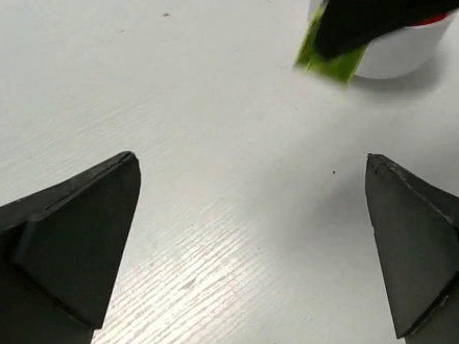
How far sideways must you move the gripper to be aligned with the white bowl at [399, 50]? right 13.3 centimetres
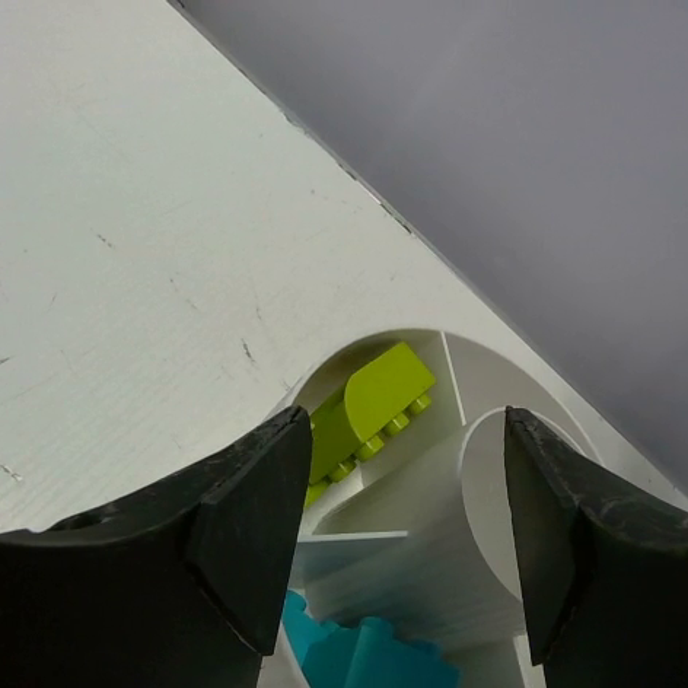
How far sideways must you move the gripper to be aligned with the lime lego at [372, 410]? left 1.2 centimetres
